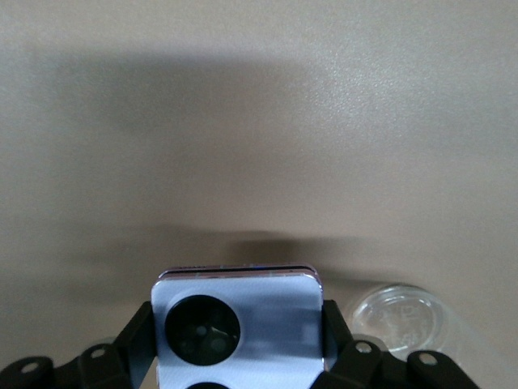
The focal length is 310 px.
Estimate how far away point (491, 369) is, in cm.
20.8
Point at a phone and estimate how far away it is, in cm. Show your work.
Position in the image: (238, 327)
Edge pixels: (156, 328), (322, 325)
Size in pixels = sqrt((322 - 156)^2 + (328 - 325)^2) = 166 px
Physical size ≈ 7.3 cm
Depth = focal length * physical size / size in pixels = 310 * 7.3 / 166 = 13.6 cm
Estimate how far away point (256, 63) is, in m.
0.15
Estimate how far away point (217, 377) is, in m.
0.14
